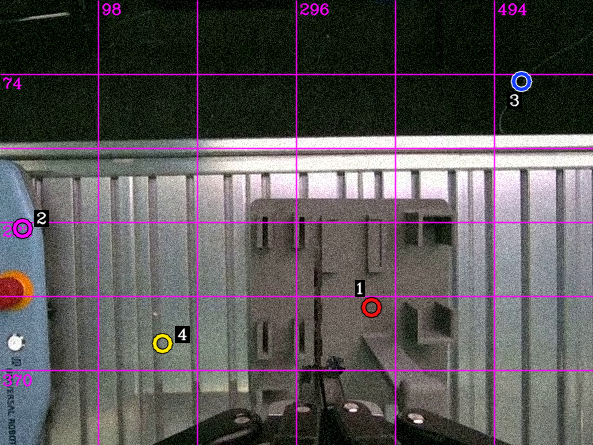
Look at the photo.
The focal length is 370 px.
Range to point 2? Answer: Approximately 33.8 cm
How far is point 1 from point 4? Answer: Approximately 22.2 cm
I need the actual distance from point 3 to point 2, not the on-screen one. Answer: Approximately 142.2 cm
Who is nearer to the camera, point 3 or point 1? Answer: Point 1
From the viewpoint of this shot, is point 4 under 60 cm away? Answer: Yes
